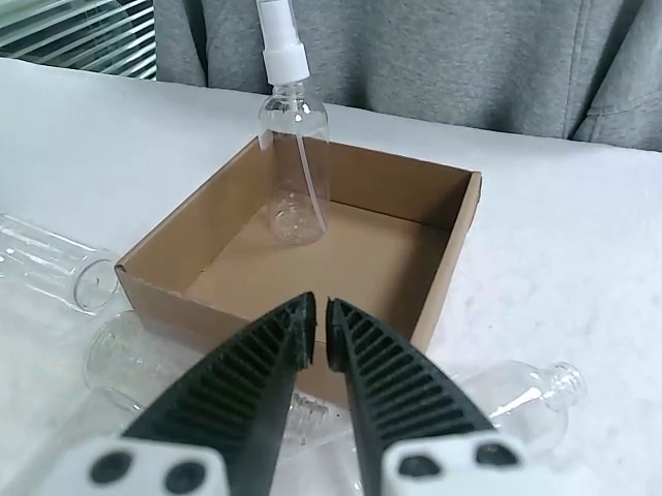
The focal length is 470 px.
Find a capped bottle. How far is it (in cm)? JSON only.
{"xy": [295, 166], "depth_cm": 27.8}
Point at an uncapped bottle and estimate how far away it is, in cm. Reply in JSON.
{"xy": [522, 397], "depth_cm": 22.9}
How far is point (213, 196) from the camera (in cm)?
27.9
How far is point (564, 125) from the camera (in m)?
0.391
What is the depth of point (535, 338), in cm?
25.4
